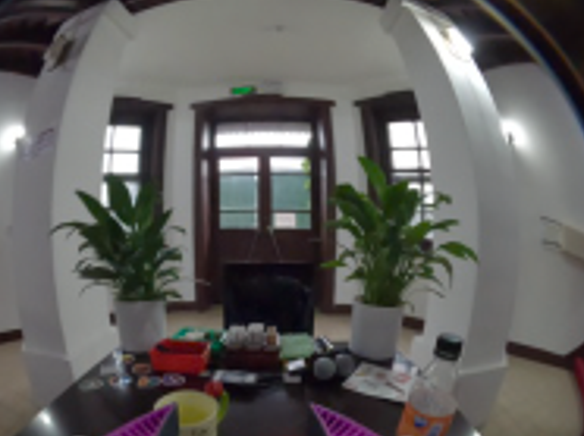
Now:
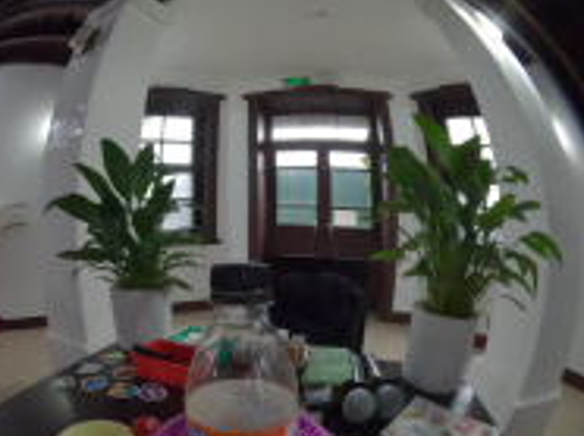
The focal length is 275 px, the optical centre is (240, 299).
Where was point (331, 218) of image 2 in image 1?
[271, 220]
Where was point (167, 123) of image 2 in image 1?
[117, 133]
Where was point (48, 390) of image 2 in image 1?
[84, 391]
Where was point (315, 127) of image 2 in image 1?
[258, 133]
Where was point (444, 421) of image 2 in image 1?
[385, 376]
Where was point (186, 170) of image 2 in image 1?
[134, 179]
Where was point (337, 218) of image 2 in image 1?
[277, 220]
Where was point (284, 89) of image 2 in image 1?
[230, 98]
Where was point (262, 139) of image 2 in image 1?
[206, 147]
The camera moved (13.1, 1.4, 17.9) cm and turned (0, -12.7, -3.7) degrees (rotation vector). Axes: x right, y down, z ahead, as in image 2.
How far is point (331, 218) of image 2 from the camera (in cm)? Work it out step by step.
In image 1: (271, 220)
Lens distortion: too large to triangulate
Depth ~ 328.7 cm
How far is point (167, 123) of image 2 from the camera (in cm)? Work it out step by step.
In image 1: (117, 133)
Lens distortion: too large to triangulate
Depth ~ 296.1 cm
